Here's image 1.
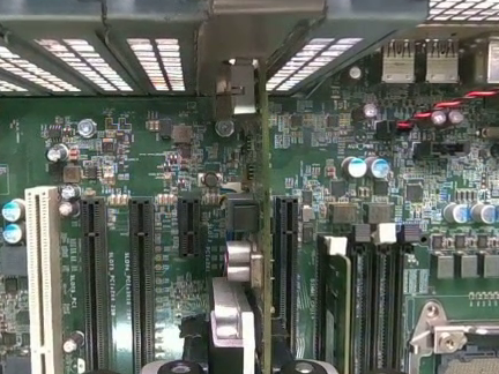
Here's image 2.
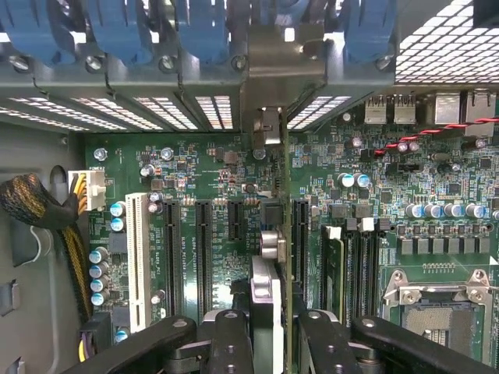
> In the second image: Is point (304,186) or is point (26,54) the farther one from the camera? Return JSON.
{"result": "point (304,186)"}
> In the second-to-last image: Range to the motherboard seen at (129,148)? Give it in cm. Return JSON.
{"result_cm": 19.1}
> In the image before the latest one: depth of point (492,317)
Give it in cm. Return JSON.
{"result_cm": 21.4}
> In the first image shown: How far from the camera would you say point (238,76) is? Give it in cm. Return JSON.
{"result_cm": 12.0}
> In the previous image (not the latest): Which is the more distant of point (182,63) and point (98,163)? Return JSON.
{"result": "point (98,163)"}
